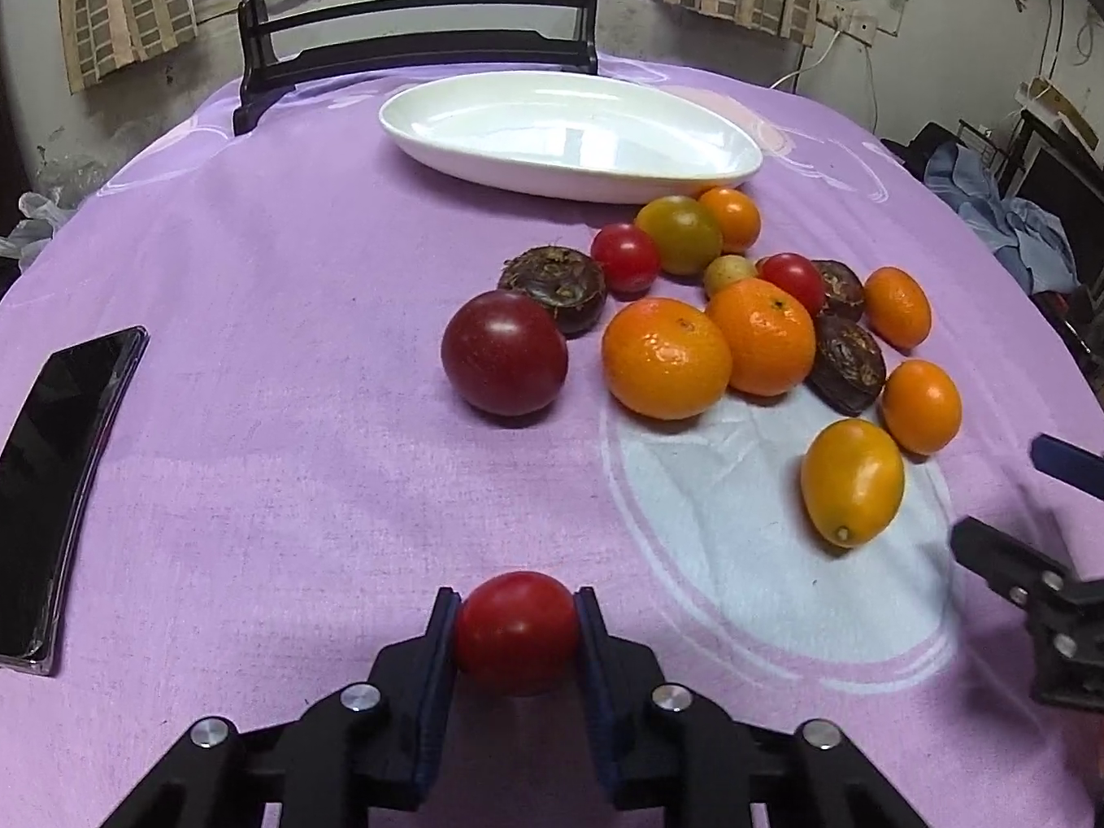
Which lies at a shorter distance from the camera: the white oval plate or the dark red tomato at 519,626?
the dark red tomato
How wide should I open the fingers to get around the dark red tomato at 519,626?
2.7 centimetres
